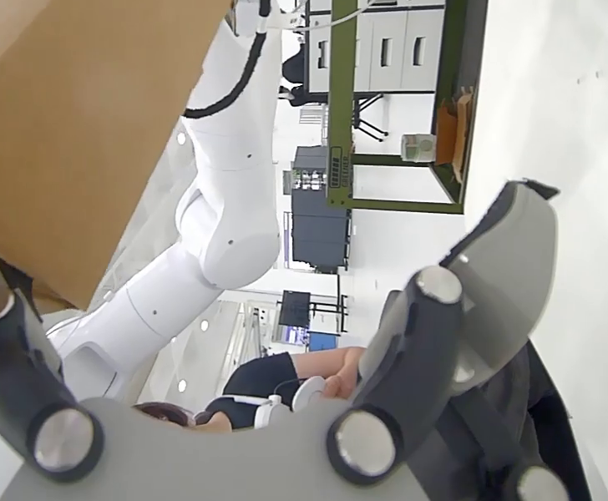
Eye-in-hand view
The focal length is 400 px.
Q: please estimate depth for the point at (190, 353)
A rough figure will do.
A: 5461 mm
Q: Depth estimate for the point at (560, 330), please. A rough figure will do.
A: 358 mm
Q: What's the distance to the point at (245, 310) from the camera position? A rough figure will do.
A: 5737 mm
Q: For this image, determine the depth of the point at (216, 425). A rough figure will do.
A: 799 mm
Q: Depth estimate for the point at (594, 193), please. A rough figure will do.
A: 293 mm
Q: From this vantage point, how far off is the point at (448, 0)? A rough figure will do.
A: 880 mm
